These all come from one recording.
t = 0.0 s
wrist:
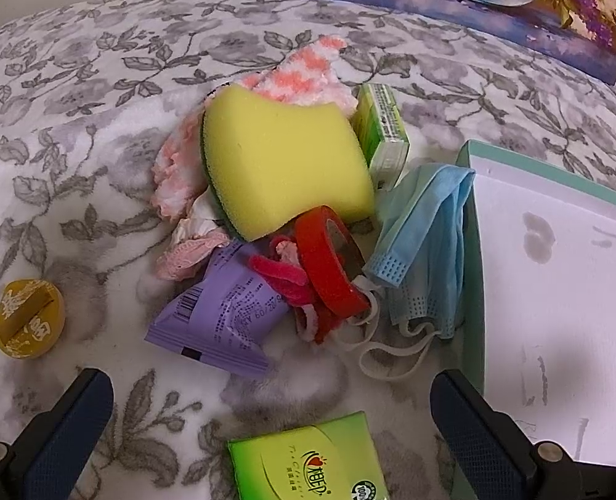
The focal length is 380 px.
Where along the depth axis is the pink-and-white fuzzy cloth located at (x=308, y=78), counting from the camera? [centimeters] 22.8 cm
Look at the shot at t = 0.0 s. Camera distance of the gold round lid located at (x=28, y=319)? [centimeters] 16.7 cm
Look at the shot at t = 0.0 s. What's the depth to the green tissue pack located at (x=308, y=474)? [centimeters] 14.0 cm
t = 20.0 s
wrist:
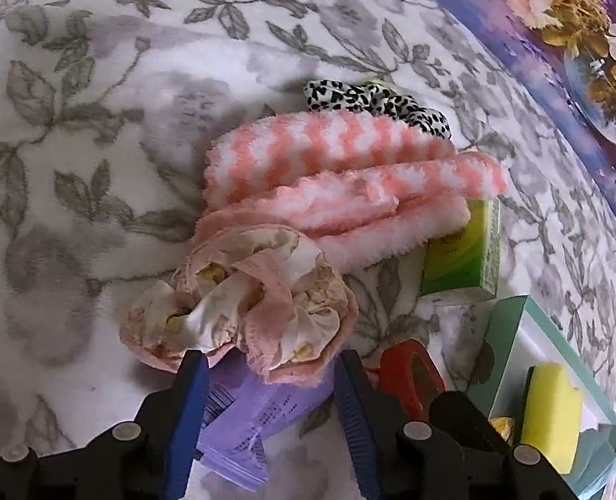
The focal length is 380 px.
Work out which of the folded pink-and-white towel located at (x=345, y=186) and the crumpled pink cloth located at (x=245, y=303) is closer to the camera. the crumpled pink cloth
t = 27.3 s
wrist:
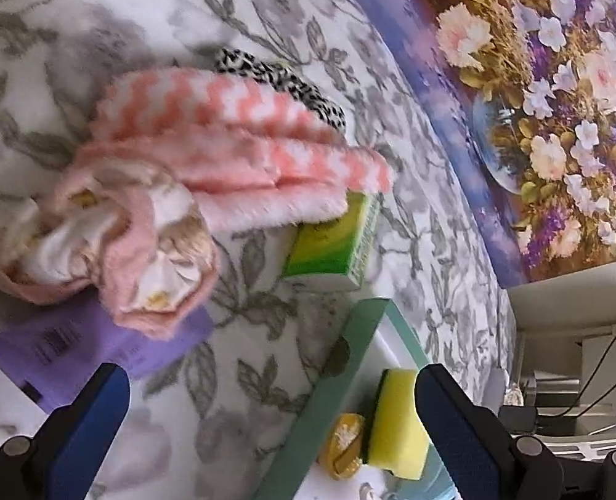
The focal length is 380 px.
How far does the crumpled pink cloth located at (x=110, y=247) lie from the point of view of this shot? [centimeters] 10.7 cm
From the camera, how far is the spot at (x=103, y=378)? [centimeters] 9.1 cm
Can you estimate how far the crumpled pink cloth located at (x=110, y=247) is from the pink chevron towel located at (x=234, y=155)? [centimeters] 7.3 cm
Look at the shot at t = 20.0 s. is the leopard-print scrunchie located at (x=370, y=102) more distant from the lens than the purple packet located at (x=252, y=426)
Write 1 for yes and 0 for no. 1
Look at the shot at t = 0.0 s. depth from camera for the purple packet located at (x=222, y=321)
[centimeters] 16.7 cm
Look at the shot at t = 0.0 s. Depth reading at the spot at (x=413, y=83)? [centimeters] 33.0 cm
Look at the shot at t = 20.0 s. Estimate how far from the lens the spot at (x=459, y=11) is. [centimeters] 35.3 cm
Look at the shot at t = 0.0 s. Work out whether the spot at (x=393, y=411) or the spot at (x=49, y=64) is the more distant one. the spot at (x=49, y=64)
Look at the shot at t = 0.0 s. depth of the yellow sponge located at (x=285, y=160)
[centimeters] 17.6 cm
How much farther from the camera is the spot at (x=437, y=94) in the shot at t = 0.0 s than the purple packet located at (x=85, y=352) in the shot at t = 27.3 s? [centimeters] 21.1 cm
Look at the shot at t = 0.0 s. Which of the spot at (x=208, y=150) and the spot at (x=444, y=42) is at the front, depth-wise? the spot at (x=208, y=150)
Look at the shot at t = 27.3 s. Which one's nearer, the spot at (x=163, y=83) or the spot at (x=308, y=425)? the spot at (x=163, y=83)
